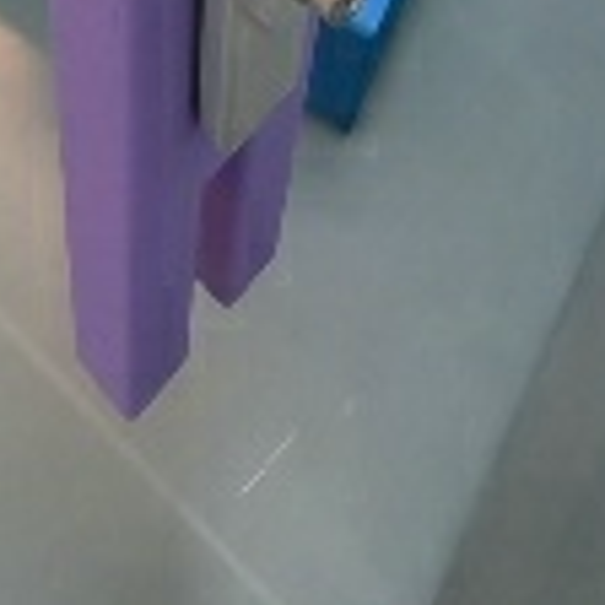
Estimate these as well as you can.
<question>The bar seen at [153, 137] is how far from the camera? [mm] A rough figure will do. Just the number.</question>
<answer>139</answer>
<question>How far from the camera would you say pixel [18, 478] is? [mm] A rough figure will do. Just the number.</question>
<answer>303</answer>
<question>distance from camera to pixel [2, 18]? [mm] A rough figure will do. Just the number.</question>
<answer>389</answer>
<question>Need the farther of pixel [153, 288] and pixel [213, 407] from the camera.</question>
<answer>pixel [213, 407]</answer>
